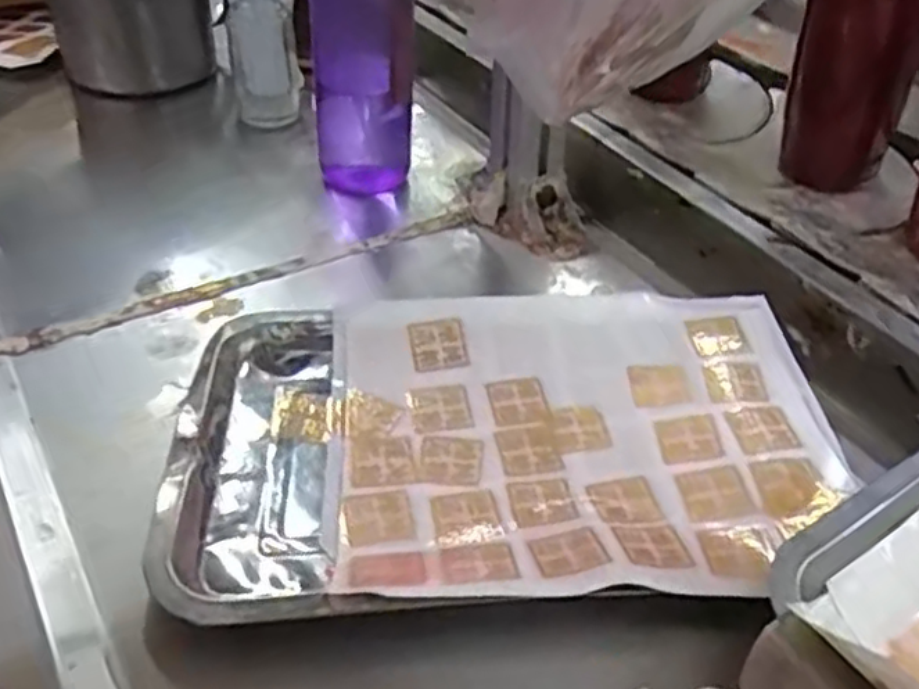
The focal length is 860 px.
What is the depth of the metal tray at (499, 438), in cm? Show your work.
Edges: (153, 510), (854, 474)
True size: about 37.2 cm
Size in pixels = sqrt((854 - 153)^2 + (510 - 474)^2) = 702 px
Distance = focal length * true size / size in pixels = 860 * 37.2 / 702 = 45.6 cm
